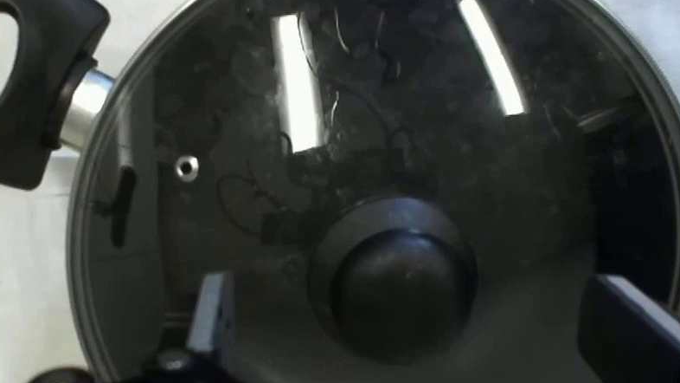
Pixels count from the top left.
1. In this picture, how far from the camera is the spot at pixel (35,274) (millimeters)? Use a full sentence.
The distance from the camera to the spot at pixel (35,274) comes out to 346 mm.
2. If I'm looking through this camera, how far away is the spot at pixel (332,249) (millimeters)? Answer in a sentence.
Measured from the camera, the spot at pixel (332,249) is 196 mm away.
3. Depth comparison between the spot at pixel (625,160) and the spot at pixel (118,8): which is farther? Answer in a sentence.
Checking the spot at pixel (625,160) against the spot at pixel (118,8), the farther from the camera turns out to be the spot at pixel (118,8).
